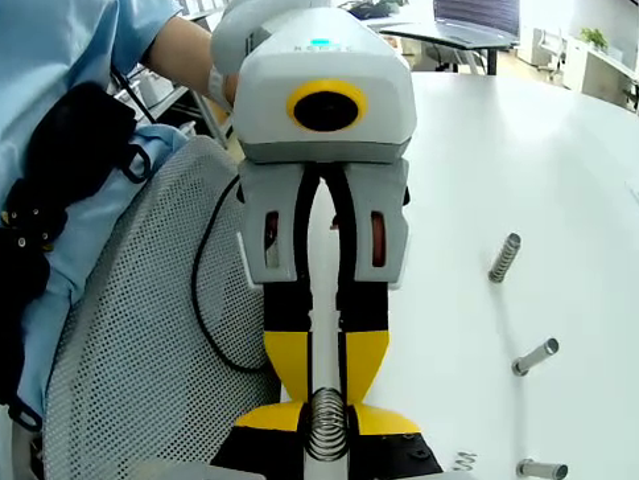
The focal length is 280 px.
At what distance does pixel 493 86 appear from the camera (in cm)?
50.6

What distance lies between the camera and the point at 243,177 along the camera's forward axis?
0.13 m

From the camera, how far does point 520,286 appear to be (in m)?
0.21

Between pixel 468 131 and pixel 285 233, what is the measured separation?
0.41 meters

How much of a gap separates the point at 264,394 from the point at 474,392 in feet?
0.62

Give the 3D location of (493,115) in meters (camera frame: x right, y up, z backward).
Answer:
(0.321, 0.243, -0.413)

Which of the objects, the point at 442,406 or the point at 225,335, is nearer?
the point at 442,406

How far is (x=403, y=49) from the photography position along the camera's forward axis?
3005mm

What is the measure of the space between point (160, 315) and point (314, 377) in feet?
0.45

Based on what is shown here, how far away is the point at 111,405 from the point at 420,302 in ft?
0.87

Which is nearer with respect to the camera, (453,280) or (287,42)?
(287,42)

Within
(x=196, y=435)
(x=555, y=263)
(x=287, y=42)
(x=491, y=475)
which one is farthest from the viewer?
(x=555, y=263)

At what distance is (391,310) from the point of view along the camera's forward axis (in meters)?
0.23

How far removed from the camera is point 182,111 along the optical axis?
1.83m

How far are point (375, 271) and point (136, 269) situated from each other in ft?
0.60

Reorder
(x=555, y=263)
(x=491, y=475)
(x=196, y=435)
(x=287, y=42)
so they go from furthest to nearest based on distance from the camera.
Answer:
1. (x=555, y=263)
2. (x=196, y=435)
3. (x=491, y=475)
4. (x=287, y=42)

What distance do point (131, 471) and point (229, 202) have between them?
260 millimetres

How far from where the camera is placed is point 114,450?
10.7 centimetres

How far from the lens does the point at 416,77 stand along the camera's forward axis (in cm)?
57.3

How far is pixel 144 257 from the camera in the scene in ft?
0.65

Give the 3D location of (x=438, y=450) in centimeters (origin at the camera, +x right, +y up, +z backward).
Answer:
(9.0, -15.3, -14.9)

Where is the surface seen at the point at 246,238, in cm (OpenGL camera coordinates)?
(-3.4, 0.1, -12.6)

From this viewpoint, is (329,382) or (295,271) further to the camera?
(329,382)
